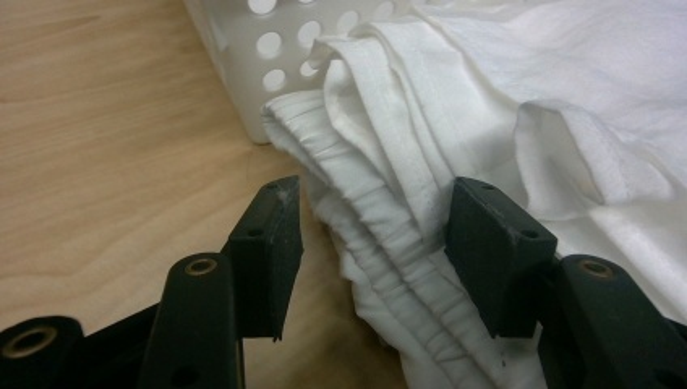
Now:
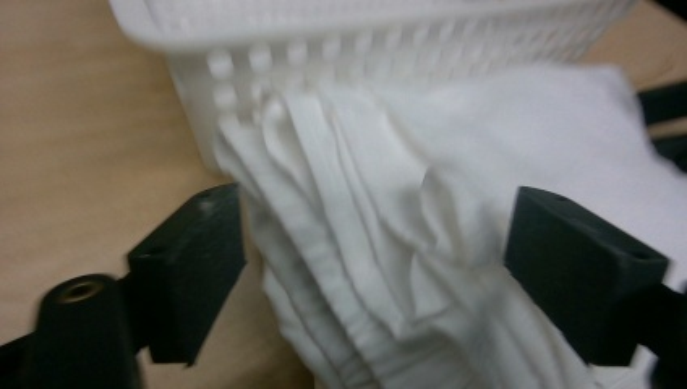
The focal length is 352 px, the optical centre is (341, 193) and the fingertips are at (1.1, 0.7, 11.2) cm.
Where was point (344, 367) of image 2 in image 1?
[430, 342]
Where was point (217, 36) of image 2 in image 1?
out of view
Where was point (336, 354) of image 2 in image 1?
[422, 332]
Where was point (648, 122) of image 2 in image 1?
out of view
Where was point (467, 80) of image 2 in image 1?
[549, 2]
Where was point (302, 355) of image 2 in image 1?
[384, 335]
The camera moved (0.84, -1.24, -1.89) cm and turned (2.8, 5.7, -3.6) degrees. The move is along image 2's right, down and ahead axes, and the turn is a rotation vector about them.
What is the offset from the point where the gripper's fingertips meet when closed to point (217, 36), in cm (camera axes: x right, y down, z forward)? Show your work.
Match in image 1: out of view, so can't triangulate
Depth ≈ 11.8 cm
Right of the camera = (x - centre x) × depth / focal length = (217 - 341) × 11.8 / 352 = -4.2 cm
Down from the camera = (y - centre y) × depth / focal length = (36 - 193) × 11.8 / 352 = -5.3 cm
Offset = (right, down, depth) - fingertips = (-4.2, -5.3, 11.8) - (1.1, 0.7, 11.2) = (-5.3, -6.0, 0.6) cm
Would the fingertips close on that exact spot? no
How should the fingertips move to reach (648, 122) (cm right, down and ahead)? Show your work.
Match in image 1: out of view, so can't triangulate
Depth ≈ 21.7 cm
Right of the camera ≈ 19.2 cm
Down from the camera ≈ -4.5 cm
Offset = (right, down, depth) - fingertips = (19.2, -4.5, 21.7) - (1.1, 0.7, 11.2) = (18.1, -5.2, 10.5) cm
Would the fingertips close on that exact spot? no
